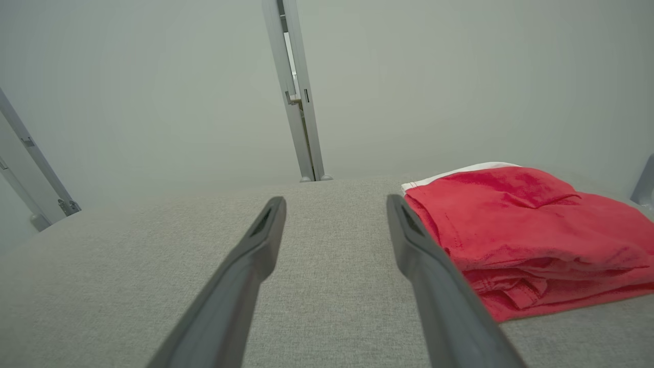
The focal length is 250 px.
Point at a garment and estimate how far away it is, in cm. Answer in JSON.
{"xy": [548, 244], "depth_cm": 18.3}
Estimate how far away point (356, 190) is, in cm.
42.3
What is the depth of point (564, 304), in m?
0.20
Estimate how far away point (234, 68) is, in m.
0.68
